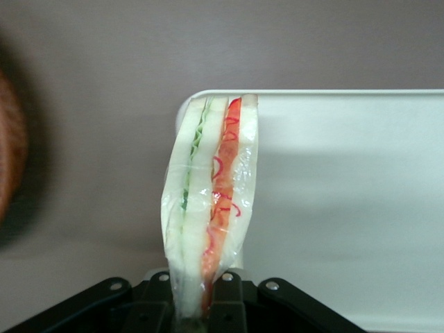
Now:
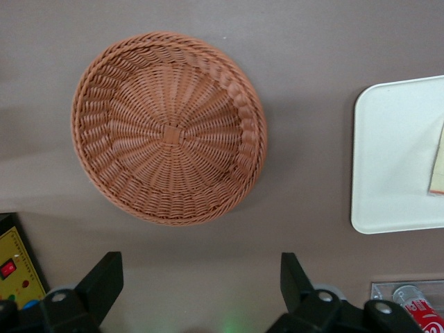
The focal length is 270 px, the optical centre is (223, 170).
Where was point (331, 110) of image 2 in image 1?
[148, 125]
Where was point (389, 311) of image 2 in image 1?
on the gripper
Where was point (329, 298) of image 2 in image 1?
on the gripper
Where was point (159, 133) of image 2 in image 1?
out of view
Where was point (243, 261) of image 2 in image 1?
out of view
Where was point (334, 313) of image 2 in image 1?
on the gripper
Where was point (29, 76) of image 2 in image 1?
out of view
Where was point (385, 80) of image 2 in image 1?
[224, 89]
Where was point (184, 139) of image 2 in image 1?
out of view
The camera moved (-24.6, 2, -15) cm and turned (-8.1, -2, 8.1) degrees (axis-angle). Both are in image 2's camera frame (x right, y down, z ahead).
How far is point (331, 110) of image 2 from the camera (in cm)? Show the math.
Same point in image 1: (148, 125)
Lens distortion: small
With the camera's turn undone = (148, 125) rotated by (8.1, 2, -8.1) degrees = (147, 96)
Shift in x = 147 - 331 = -184 px
Pixels from centre = 147 - 223 = -76 px
Depth = (focal length · move right - pixels from centre · move ahead) / shift = (270 · (-24.6) - (-76) · (-15)) / (-184) = (-6642 - 1140) / (-184) = -7782 / (-184) = 42.3 cm
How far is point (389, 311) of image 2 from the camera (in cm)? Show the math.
Same point in image 1: it moves with the camera, so can't triangulate
Depth ≈ 9.2 cm
